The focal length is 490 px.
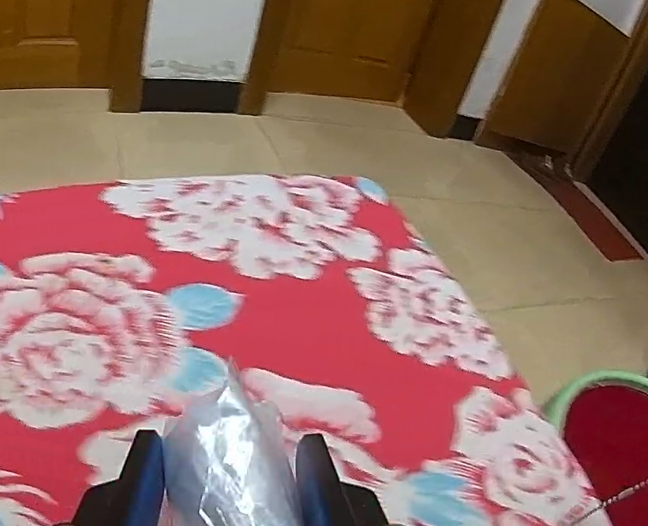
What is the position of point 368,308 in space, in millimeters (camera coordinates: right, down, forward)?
(27, 27, 288)

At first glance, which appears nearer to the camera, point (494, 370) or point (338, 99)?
point (494, 370)

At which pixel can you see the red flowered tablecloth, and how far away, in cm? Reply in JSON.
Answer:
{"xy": [53, 289], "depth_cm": 22.5}

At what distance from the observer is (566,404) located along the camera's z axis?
328 millimetres

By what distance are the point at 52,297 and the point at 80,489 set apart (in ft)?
0.350

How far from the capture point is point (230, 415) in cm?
10.3

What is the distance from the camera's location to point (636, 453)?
0.390m

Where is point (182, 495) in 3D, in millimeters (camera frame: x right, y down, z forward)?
(-31, 52, 97)

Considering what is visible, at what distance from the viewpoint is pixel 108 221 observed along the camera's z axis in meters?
0.276

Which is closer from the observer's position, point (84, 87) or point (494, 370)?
point (494, 370)

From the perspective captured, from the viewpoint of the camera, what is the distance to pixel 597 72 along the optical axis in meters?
2.093

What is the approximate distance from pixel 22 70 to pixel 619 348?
7.483ft

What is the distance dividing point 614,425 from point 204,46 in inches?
60.30

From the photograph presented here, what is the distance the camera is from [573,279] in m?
1.612

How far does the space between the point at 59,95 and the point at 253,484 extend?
177.8 centimetres

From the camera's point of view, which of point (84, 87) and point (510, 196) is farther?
point (510, 196)

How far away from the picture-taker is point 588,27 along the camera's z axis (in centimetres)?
188.2

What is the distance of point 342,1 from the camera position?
1.773 m
